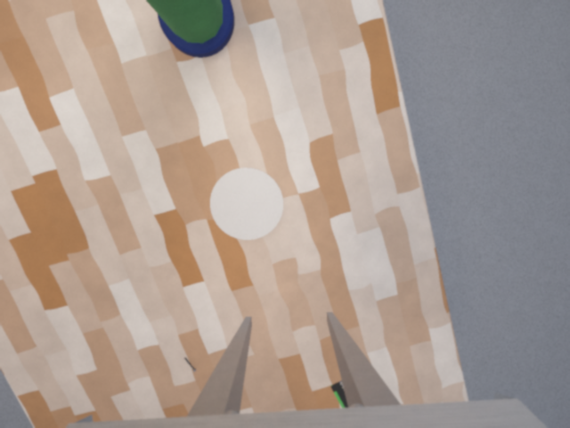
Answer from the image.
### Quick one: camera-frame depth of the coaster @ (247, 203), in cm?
Roughly 44.0 centimetres.

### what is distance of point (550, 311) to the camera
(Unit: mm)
The depth is 1448 millimetres.

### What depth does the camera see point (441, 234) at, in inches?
Approximately 53.4 inches.

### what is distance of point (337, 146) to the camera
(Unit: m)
Maybe 0.433 metres.

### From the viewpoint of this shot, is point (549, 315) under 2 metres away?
yes

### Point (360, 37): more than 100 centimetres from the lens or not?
no

